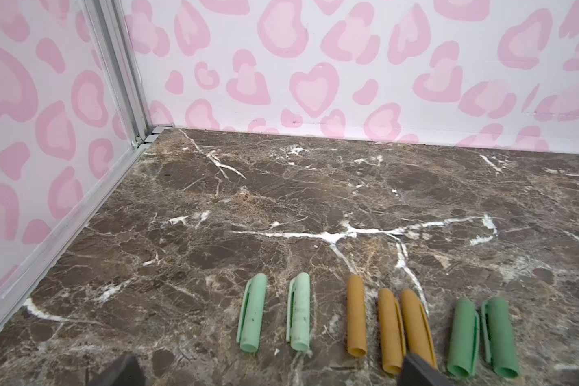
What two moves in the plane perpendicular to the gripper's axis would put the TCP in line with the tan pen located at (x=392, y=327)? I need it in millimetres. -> 91 right, 73 down
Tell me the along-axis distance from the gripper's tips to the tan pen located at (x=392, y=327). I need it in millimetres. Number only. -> 80
